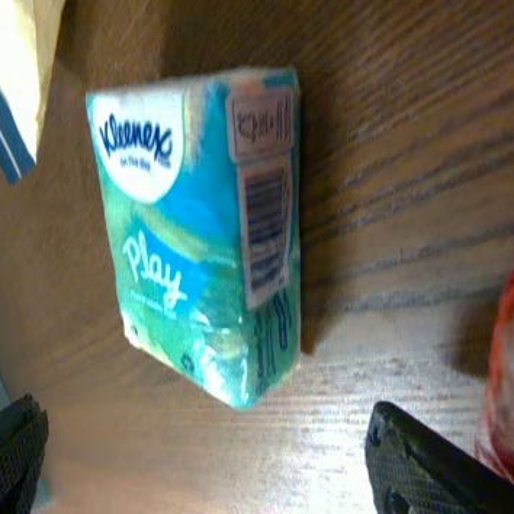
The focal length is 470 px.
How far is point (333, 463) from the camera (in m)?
0.134
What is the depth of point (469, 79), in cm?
7.9
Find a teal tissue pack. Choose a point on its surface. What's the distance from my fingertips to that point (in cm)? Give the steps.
Where the fingertips would meet: at (202, 424), depth ≈ 9.5 cm
Teal tissue pack: at (193, 135), depth ≈ 9.3 cm
Forward = object depth − fingertip depth = 9.3 − 9.5 = -0.2 cm
Right of the fingertips ≈ -0.2 cm
Down from the fingertips ≈ -5.8 cm
Total distance = √(forward² + right² + down²) = √((-0.2)² + (-0.2)² + (-5.8)²) = 5.8 cm
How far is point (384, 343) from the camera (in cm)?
10.8
